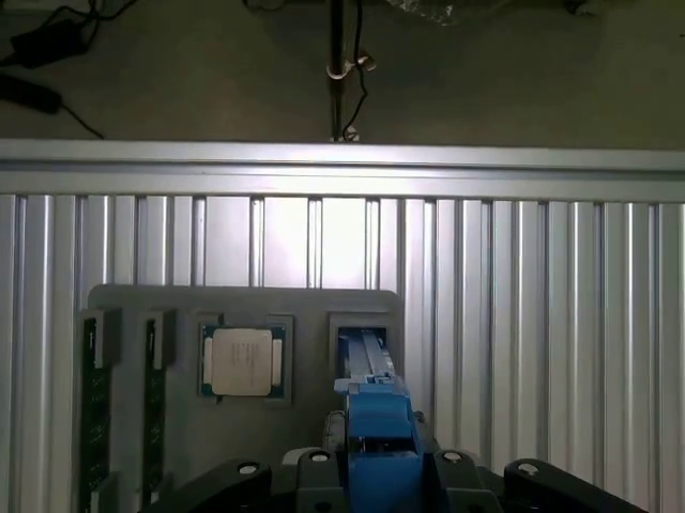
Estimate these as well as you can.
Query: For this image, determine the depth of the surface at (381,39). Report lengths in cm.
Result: 110.7 centimeters.
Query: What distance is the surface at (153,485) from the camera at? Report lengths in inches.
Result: 10.2 inches.
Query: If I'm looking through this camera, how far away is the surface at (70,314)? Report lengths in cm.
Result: 27.7 centimeters.
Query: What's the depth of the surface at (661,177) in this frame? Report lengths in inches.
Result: 11.6 inches.
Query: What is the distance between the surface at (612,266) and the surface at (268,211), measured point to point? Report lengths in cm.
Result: 24.2 centimeters.
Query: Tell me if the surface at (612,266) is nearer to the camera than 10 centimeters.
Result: No.
